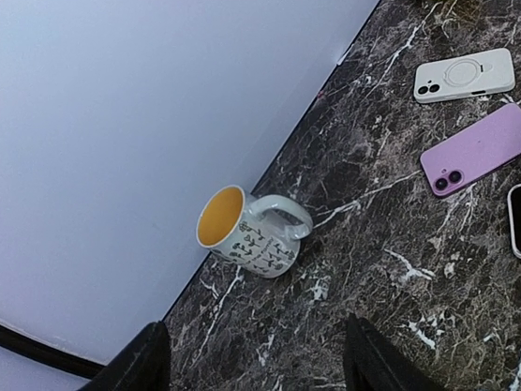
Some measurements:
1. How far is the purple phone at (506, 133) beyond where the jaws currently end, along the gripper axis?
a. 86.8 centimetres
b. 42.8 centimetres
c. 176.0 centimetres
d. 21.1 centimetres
d
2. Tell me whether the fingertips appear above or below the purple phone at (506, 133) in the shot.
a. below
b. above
a
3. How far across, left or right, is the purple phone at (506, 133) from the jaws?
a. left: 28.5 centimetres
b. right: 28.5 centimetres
b
